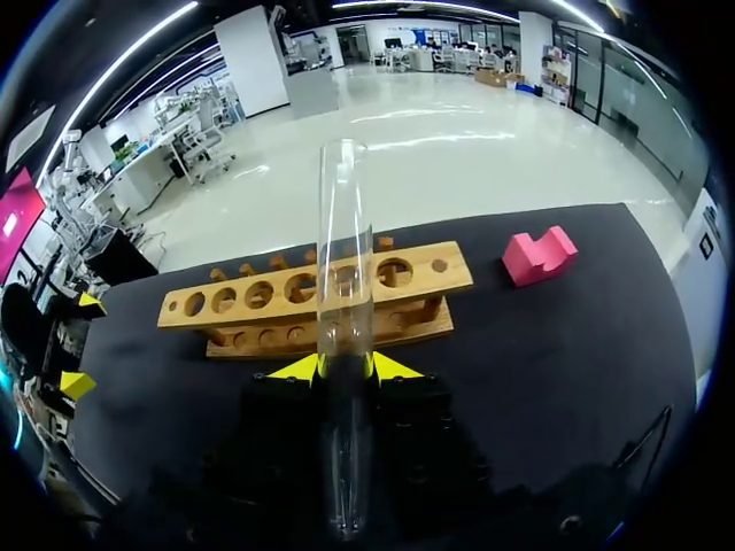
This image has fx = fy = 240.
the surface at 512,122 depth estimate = 8 ft.
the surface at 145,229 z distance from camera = 7 ft.
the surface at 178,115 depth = 9 ft.
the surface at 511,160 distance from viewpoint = 6 ft.
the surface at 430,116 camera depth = 8 ft.
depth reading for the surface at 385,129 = 8 ft.
